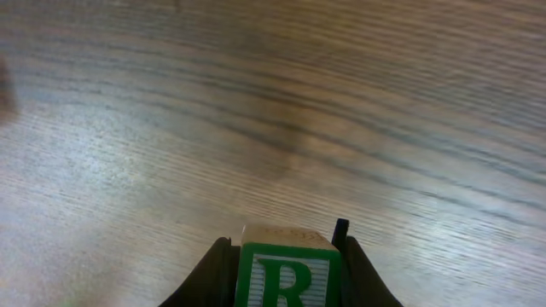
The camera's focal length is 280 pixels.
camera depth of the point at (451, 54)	9.6 cm
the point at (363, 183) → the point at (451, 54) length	6.0 cm
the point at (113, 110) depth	13.1 cm
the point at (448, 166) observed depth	11.4 cm
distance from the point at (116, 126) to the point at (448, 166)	15.2 cm
